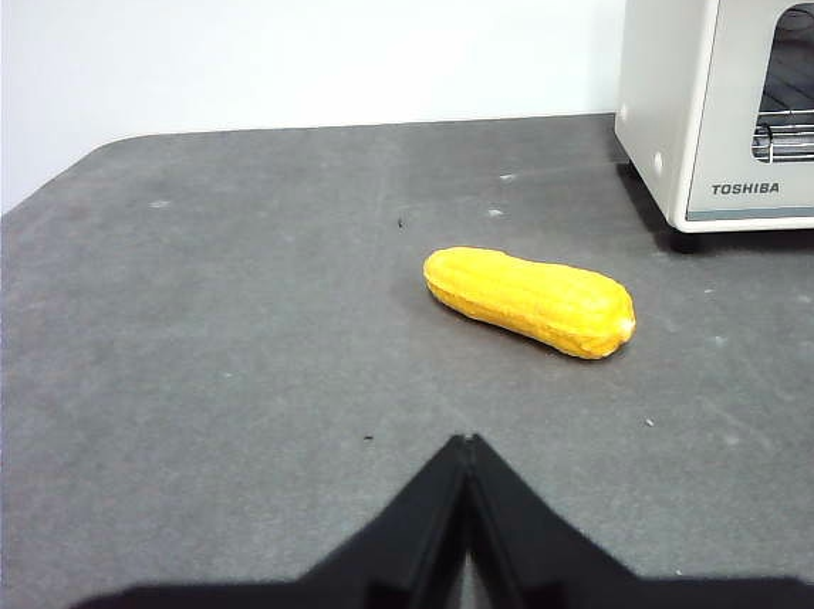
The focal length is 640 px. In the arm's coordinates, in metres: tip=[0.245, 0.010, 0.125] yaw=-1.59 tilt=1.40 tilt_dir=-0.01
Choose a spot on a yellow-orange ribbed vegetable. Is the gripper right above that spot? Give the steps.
Yellow-orange ribbed vegetable: at (576, 310)
Going straight down, the gripper lands: below the picture
Error right in the picture ~ 0.053 m
Error up in the picture ~ 0.195 m
Picture right, in the arm's axes = (cos(yaw), sin(yaw)) = (cos(-1.59), sin(-1.59)) = (-0.019, -1.000)
Picture up, in the arm's axes = (-sin(yaw), cos(yaw)) = (1.000, -0.019)
Move = error right * picture right + error up * picture up = 0.053 * (-0.019, -1.000) + 0.195 * (1.000, -0.019) = (0.194, -0.057) m
New position = tip + move = (0.245, 0.010) + (0.194, -0.057) = (0.439, -0.047) m
Distance to move = sqrt(0.194**2 + (-0.057)**2) = 0.202 m
Lined up (within 0.02 m)? 0.202 >= 0.02, so no
